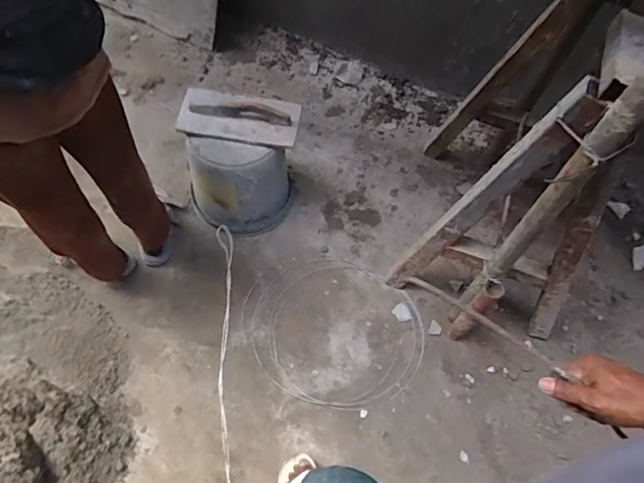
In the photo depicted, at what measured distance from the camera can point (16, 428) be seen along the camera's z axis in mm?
1107

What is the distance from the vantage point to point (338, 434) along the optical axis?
51.86 inches

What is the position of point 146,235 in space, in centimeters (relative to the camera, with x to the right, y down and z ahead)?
(-49.1, -1.6, 143.8)

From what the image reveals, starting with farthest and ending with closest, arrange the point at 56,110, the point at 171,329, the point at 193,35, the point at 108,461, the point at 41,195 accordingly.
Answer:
the point at 193,35 → the point at 171,329 → the point at 108,461 → the point at 41,195 → the point at 56,110

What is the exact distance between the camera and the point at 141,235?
4.711ft

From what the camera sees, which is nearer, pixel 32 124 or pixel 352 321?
pixel 32 124

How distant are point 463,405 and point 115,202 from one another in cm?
104.2

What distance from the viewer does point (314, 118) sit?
185.5 centimetres

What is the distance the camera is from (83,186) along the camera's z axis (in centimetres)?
140.5

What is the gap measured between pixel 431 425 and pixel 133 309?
0.86 metres

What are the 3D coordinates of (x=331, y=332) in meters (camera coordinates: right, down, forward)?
(0.027, 0.255, 1.446)

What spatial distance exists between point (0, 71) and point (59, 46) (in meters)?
0.09

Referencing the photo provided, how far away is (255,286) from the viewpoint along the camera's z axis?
58.81 inches

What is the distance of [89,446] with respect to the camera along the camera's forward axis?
1208 millimetres

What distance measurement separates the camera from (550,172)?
0.98 meters

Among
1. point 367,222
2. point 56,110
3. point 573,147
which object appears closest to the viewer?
point 56,110

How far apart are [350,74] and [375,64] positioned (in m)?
0.13

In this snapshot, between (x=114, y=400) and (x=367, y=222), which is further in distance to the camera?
(x=367, y=222)

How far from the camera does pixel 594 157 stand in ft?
2.85

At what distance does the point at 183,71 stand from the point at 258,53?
298 millimetres

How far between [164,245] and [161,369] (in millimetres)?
347

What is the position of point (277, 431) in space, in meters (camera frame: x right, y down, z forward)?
(-0.114, 0.482, 1.304)
